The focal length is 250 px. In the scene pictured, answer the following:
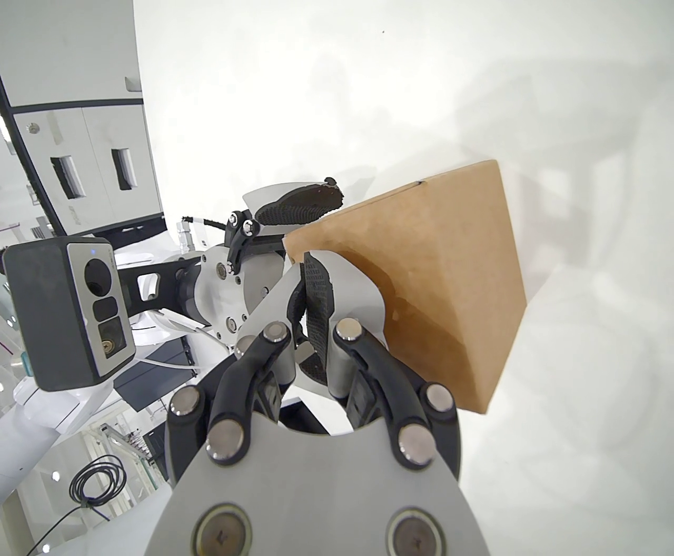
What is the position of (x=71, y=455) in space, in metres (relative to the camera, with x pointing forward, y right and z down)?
(4.303, -4.760, 3.546)

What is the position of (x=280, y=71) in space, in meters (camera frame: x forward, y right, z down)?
(0.193, -0.035, -0.155)

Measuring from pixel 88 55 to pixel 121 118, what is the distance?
143 millimetres

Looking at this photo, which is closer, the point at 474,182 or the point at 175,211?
the point at 474,182

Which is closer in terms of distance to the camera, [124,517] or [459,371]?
[459,371]

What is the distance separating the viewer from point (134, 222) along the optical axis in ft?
2.692

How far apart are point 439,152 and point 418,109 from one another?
2.6cm

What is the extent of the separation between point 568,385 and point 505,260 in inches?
3.40

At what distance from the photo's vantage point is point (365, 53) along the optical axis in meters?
0.142

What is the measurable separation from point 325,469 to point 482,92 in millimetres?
156

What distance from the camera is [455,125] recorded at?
12.4 centimetres

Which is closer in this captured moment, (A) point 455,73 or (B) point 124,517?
(A) point 455,73

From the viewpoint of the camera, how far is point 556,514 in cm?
15.4

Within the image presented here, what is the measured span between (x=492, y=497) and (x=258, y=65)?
1.368 feet

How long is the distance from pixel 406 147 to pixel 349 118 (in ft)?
0.156

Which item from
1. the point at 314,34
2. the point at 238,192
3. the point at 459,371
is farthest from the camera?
the point at 238,192

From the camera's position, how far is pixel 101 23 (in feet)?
1.494

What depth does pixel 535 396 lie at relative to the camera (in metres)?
0.142

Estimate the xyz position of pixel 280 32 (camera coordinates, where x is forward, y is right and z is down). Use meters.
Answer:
(0.179, -0.032, -0.176)

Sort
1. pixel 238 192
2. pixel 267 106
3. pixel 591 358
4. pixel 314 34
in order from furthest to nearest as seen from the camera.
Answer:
pixel 238 192 → pixel 267 106 → pixel 314 34 → pixel 591 358

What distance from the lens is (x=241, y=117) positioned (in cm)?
24.8

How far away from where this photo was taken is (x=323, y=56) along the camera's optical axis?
16.2 cm

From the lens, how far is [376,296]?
97 millimetres
